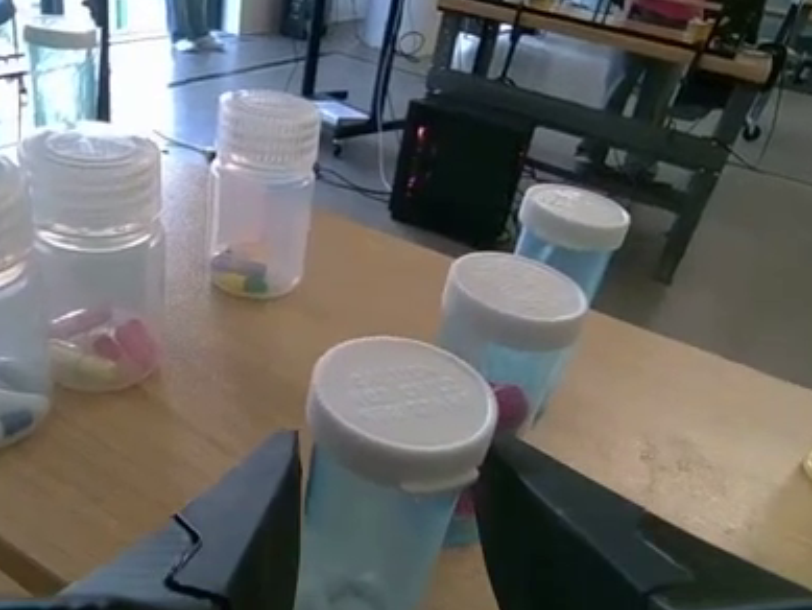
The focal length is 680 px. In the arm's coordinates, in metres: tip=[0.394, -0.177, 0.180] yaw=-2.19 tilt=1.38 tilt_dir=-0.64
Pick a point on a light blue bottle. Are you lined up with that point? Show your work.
Light blue bottle: pixel (378, 517)
Going straight down, the gripper lands at: (397, 455)
Offset right in the picture ≈ -0.004 m
Offset up in the picture ≈ -0.017 m
Picture right, in the arm's axes = (cos(yaw), sin(yaw)) = (cos(-2.19), sin(-2.19)) = (-0.580, -0.814)
Picture up, in the arm's axes = (-sin(yaw), cos(yaw)) = (0.814, -0.580)
Move = offset right * picture right + offset up * picture up = -0.004 * (-0.580, -0.814) + (-0.017) * (0.814, -0.580) = (-0.012, 0.013) m
Target = tip + move = (0.394, -0.177) + (-0.012, 0.013) = (0.382, -0.164) m
Distance to move = sqrt((-0.012)^2 + 0.013^2) = 0.018 m
Lined up (within 0.02 m)? 0.018 < 0.02, so yes
